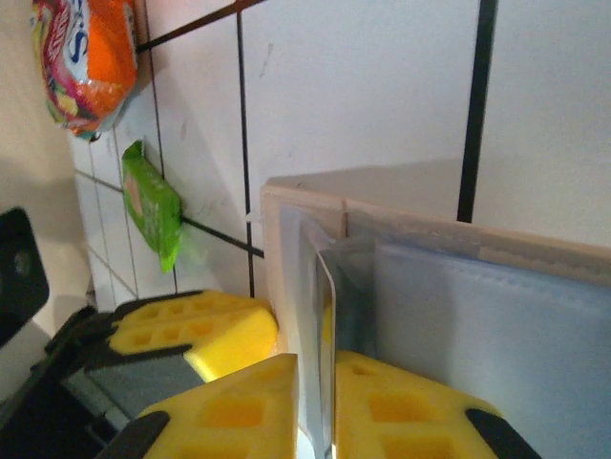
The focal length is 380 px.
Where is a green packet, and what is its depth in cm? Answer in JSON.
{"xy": [153, 206], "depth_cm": 22.0}
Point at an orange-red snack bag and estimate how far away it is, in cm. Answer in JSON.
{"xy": [86, 57], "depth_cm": 19.9}
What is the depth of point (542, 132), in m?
0.076
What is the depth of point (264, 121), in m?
0.147
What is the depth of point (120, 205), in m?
0.334
